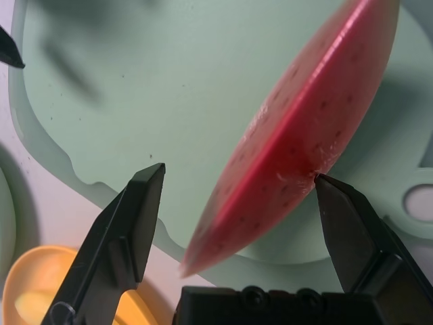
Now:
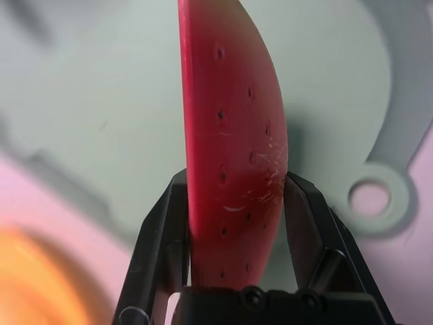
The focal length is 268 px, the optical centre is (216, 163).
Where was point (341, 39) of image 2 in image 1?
hidden
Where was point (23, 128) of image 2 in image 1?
[81, 164]
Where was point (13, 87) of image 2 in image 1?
[68, 128]
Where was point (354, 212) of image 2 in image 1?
[412, 217]
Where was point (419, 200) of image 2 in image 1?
out of view
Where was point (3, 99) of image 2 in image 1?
[62, 140]
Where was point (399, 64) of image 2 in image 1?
out of view
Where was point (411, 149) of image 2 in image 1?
out of view
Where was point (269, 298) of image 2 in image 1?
on the gripper
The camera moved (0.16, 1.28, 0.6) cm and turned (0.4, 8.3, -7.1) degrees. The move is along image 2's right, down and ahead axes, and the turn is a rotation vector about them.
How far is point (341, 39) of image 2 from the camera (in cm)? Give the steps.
Match in image 1: hidden, so can't triangulate
Depth by eye ≈ 13.7 cm
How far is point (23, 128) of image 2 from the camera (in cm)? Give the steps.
Match in image 1: (81, 164)
Lens distortion: small
Without the rotation = (81, 164) rotated by (-0.4, -8.3, 7.1) degrees = (29, 145)
Parallax in y = 145 - 128 = 17 px
Pixels from centre = 145 - 163 = -18 px
Depth = (focal length * move down - pixels from centre * move ahead) / parallax = (268 * 1.28 - (-18) * 0.6) / 17 = (343.04 - (-10.8)) / 17 = 353.84 / 17 = 20.8 cm
